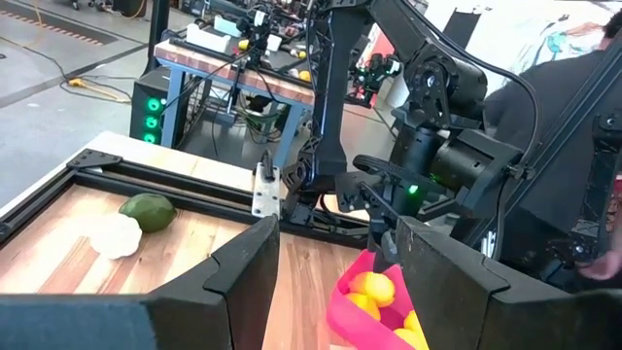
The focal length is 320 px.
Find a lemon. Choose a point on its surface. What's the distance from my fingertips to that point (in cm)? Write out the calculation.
Where the fingertips would meet: pixel (342, 232), depth ~ 11.0 cm
Lemon: pixel (370, 283), depth ~ 45.8 cm
Ahead = object depth - fingertip depth = 45.8 - 11.0 = 34.8 cm
Right of the fingertips ~ 7.4 cm
Down from the fingertips ~ 13.5 cm
Total distance = sqrt(ahead**2 + right**2 + down**2) = sqrt(34.8**2 + 7.4**2 + 13.5**2) = 38.1 cm
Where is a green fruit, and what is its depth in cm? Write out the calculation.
Location: (148, 207)
Edge pixels: (133, 197), (167, 225)
Size in pixels = sqrt((167 - 133)**2 + (225 - 197)**2) = 44 px
Actual size ~ 6.2 cm
Distance from the camera = focal length * actual size / size in pixels = 320 * 6.2 / 44 = 45.1 cm
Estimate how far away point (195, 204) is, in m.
0.53
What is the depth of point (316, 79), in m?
0.51
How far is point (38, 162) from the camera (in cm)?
173.8
